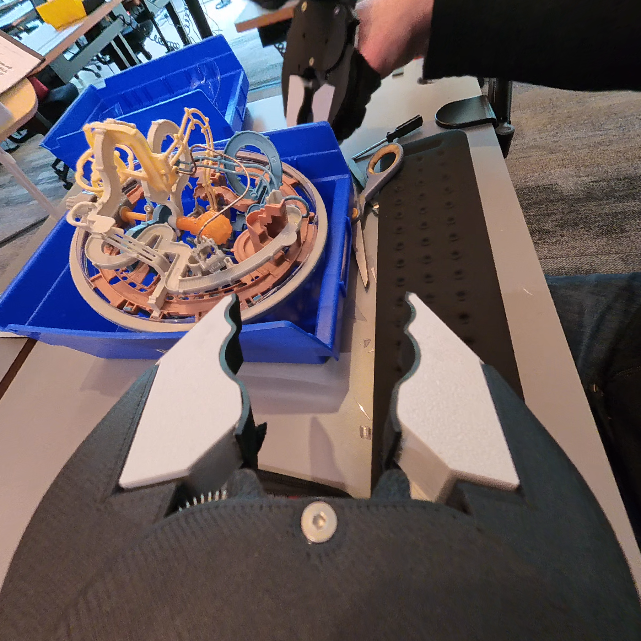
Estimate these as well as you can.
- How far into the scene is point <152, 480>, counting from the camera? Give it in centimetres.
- roughly 5.9 centimetres
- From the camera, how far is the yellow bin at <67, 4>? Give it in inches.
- roughly 68.6 inches
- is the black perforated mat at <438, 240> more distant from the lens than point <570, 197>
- no
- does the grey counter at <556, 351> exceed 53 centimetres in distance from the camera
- no
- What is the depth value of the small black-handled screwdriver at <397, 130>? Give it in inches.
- roughly 15.2 inches
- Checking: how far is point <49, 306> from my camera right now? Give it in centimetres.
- roughly 28.4 centimetres
